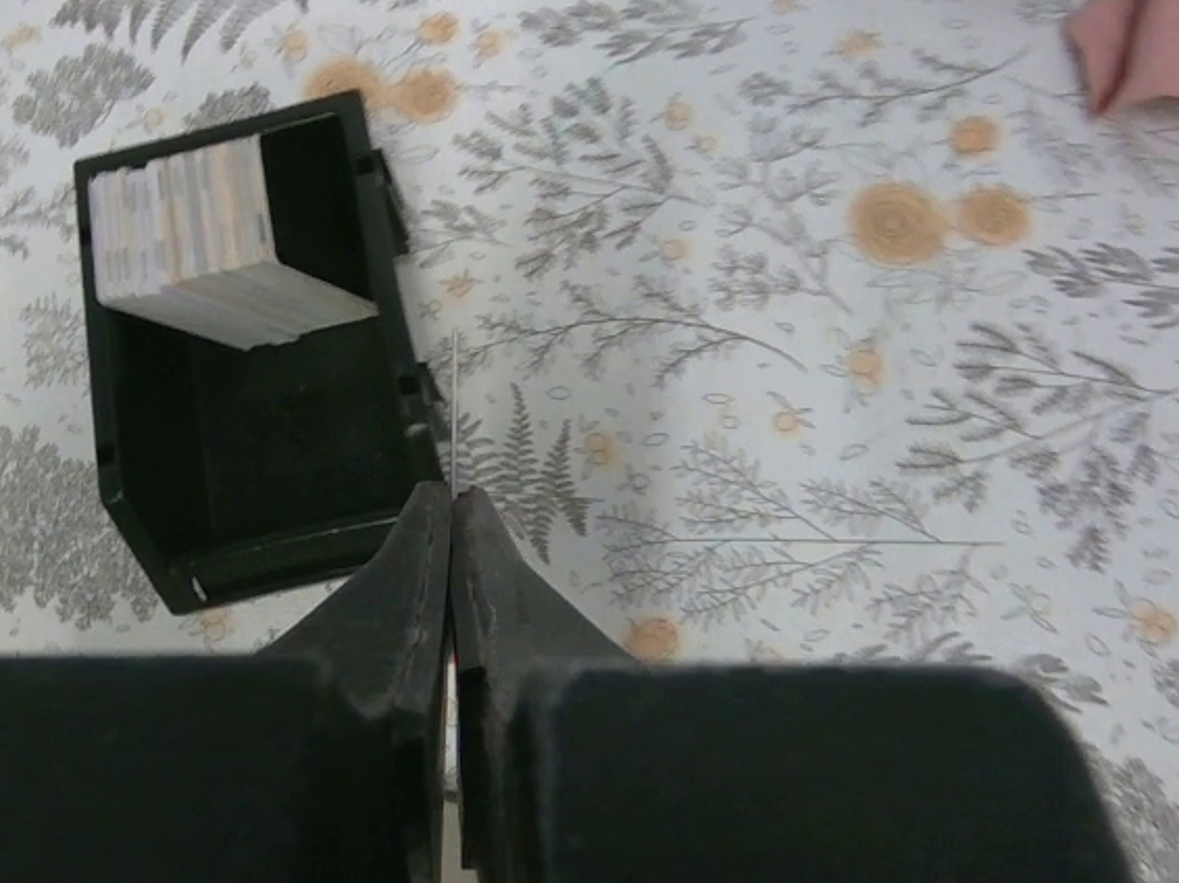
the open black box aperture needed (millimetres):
119
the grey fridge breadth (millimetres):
Not in frame.
